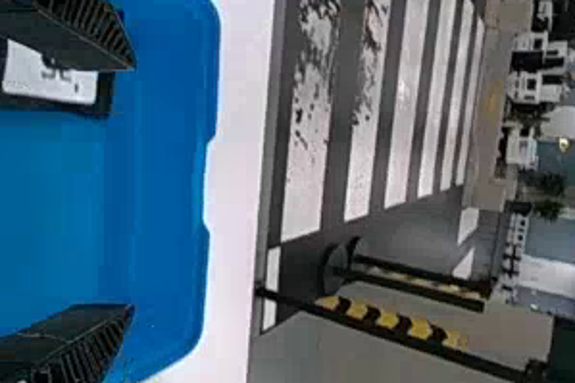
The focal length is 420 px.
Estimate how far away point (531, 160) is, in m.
8.692
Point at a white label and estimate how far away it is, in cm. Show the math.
Position in the image: (33, 79)
Edge pixels: (6, 66), (97, 80)
Size in pixels = sqrt((97 - 6)^2 + (80 - 66)^2) = 92 px
Actual size: about 6.1 cm
Depth = focal length * actual size / size in pixels = 420 * 6.1 / 92 = 27.8 cm
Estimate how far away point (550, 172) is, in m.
11.080
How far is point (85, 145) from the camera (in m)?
0.354
